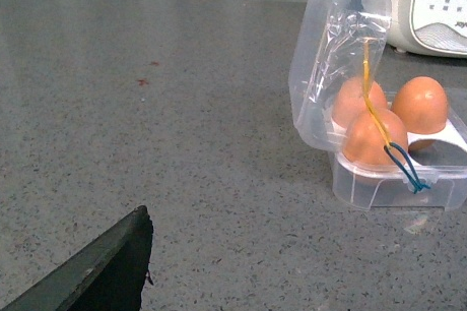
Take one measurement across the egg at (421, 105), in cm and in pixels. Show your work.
True span ≈ 4.2 cm
Edge pixels: (405, 83), (440, 129)
Apparent span = √((440 - 405)² + (129 - 83)²) = 58 px
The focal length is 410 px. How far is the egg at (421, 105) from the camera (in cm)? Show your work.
Depth = focal length × true span / apparent span = 410 × 4.2 / 58 = 29.7 cm
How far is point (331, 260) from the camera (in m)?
0.227
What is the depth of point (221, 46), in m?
0.512
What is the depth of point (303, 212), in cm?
25.9
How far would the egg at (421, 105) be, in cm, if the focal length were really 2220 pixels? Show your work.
Depth = focal length × true span / apparent span = 2220 × 4.2 / 58 = 160.8 cm
